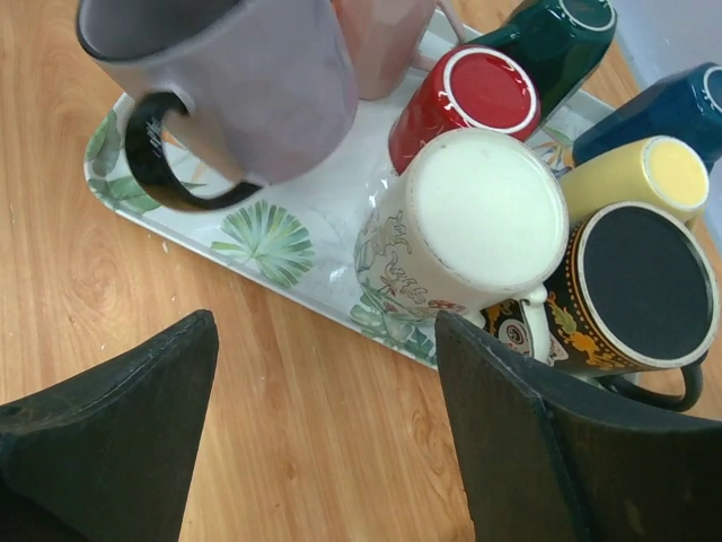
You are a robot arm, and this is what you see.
[request] Give me the difference in range between pixel x=276, y=355 and pixel x=564, y=245, the first being farther.
a: 52 millimetres b: 84 millimetres
[reply] a
[request] Is pixel x=503, y=384 nearer to the camera than pixel x=24, y=364, or the other way round?
a: pixel x=24, y=364 b: pixel x=503, y=384
[reply] b
[request] Looking at this photo, what's the depth of pixel x=160, y=251?
a: 333 millimetres b: 160 millimetres
[reply] a
